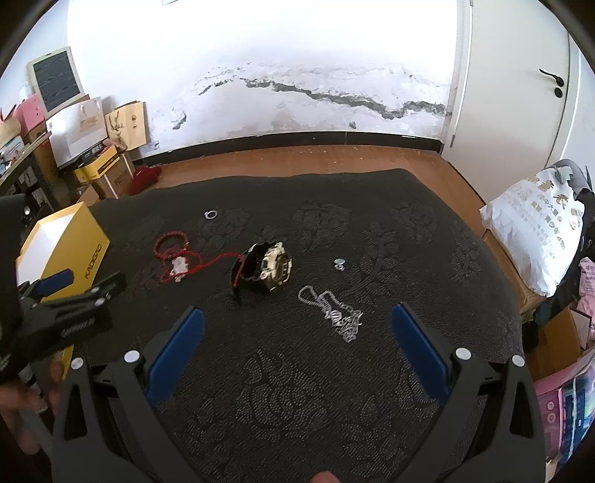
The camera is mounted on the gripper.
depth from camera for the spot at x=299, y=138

1.474 meters

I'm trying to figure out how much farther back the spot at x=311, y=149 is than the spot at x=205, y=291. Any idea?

1.205 meters

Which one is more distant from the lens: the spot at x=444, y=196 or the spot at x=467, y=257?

The spot at x=444, y=196

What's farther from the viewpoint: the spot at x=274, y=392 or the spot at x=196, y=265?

The spot at x=196, y=265

